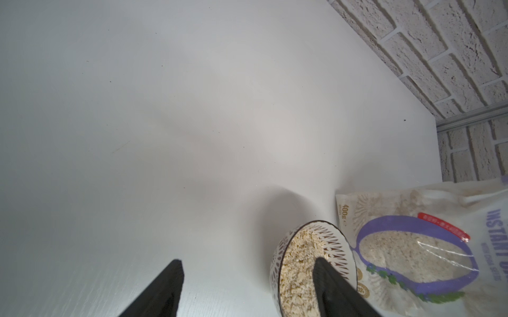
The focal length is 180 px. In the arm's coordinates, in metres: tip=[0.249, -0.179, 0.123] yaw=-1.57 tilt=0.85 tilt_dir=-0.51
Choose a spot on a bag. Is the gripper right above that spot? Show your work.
Bag: at (427, 238)
Where the gripper would land: (200, 235)
Gap right in the image ~ 0.233 m
Gap up in the image ~ -0.004 m
Image right, in the arm's axes = (cos(yaw), sin(yaw)) = (cos(-1.57), sin(-1.57)) = (0.001, -1.000)
Image up, in the arm's axes = (-sin(yaw), cos(yaw)) = (1.000, 0.001)
Move = gap right * image right + gap up * image up = 0.233 * (0.001, -1.000) + (-0.004) * (1.000, 0.001) = (-0.004, -0.233) m
Target = tip + move = (0.249, -0.179) + (-0.004, -0.233) = (0.245, -0.412) m
Length of the move = sqrt((-0.004)**2 + (-0.233)**2) = 0.233 m
Lined up (within 0.02 m)? 0.233 >= 0.02, so no
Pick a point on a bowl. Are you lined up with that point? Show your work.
Bowl: at (341, 259)
Where the gripper would land: (200, 235)
Gap right in the image ~ 0.157 m
Gap up in the image ~ -0.028 m
Image right, in the arm's axes = (cos(yaw), sin(yaw)) = (cos(-1.57), sin(-1.57)) = (0.001, -1.000)
Image up, in the arm's axes = (-sin(yaw), cos(yaw)) = (1.000, 0.001)
Move = gap right * image right + gap up * image up = 0.157 * (0.001, -1.000) + (-0.028) * (1.000, 0.001) = (-0.028, -0.157) m
Target = tip + move = (0.249, -0.179) + (-0.028, -0.157) = (0.221, -0.336) m
Length of the move = sqrt((-0.028)**2 + (-0.157)**2) = 0.159 m
Lined up (within 0.02 m)? 0.159 >= 0.02, so no
